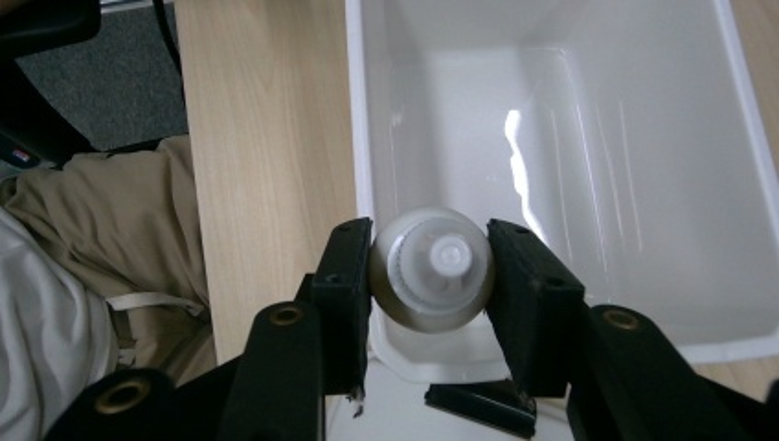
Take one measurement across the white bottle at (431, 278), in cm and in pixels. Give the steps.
Physical size ≈ 2.8 cm
Endpoints: (431, 208), (431, 331)
Apparent size = 331 - 208 = 123 px
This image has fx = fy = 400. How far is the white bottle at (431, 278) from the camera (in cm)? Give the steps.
Distance = focal length × physical size / apparent size = 400 × 2.8 / 123 = 9.1 cm
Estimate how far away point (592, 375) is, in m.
0.07
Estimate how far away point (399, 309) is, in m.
0.09
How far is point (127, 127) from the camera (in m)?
1.04
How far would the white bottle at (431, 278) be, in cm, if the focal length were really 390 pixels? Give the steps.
Distance = focal length × physical size / apparent size = 390 × 2.8 / 123 = 8.9 cm
